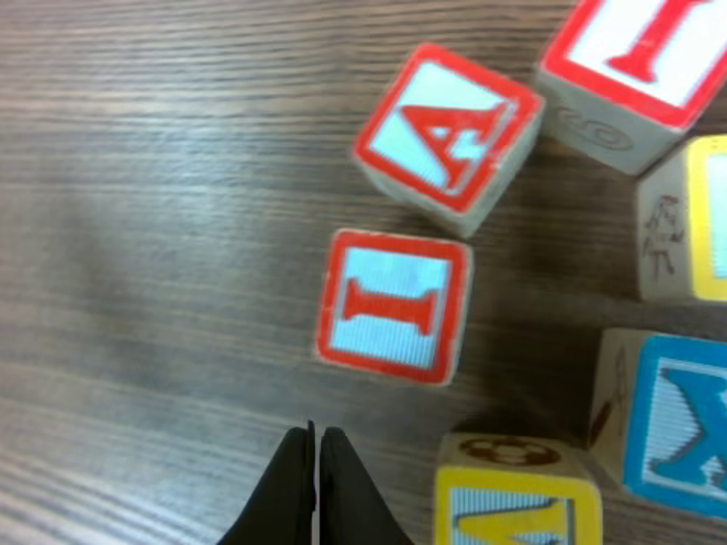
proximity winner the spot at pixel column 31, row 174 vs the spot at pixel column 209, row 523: the spot at pixel column 209, row 523
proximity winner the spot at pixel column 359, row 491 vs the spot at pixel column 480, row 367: the spot at pixel column 359, row 491
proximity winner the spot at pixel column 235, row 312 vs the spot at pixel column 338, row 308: the spot at pixel column 338, row 308
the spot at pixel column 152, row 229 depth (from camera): 15.5 cm
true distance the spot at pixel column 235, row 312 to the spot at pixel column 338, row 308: 5.1 cm
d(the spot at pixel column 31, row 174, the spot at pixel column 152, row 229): 6.0 cm
